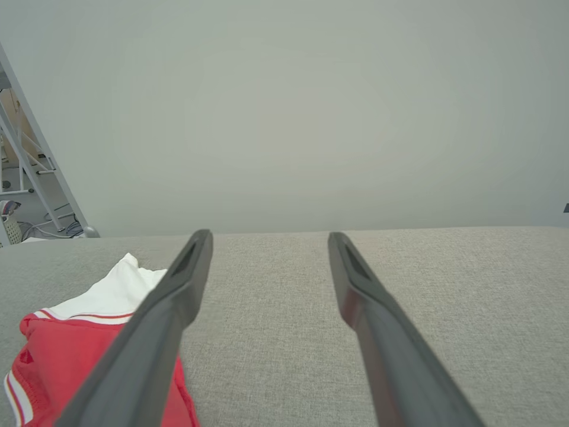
- What's the spatial distance between the spot at x=239, y=281 and the spot at x=237, y=105? Give it in cm. Tell me briefly.
- roughly 36.6 centimeters
- distance camera the spot at x=377, y=193
Give it in cm. Tell me briefly.
- Looks like 61.5 centimeters.
- The spot at x=237, y=105 or the spot at x=320, y=273: which one is farther away from the camera? Answer in a sentence.
- The spot at x=237, y=105 is the more distant one.
- Guess how far the spot at x=68, y=248 is from the lens. Give it in cm. Answer in a sentence.
- The spot at x=68, y=248 sits about 47.4 centimeters away.
- Compute the depth of the spot at x=248, y=229 in camera coordinates. Give it in cm. Tell me briefly.
- Looks like 71.3 centimeters.
